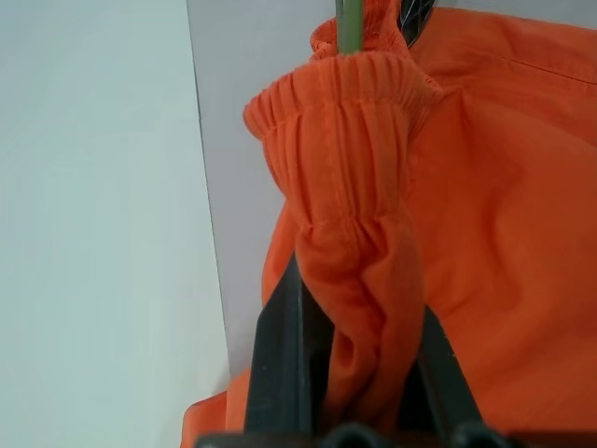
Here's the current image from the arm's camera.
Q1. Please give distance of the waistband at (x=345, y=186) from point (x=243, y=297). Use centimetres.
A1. 24.2 centimetres

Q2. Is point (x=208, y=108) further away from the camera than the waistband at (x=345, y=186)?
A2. yes

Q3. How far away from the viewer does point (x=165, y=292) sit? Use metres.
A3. 0.323 metres

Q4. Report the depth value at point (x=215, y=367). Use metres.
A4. 0.292 metres

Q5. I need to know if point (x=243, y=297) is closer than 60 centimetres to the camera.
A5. yes

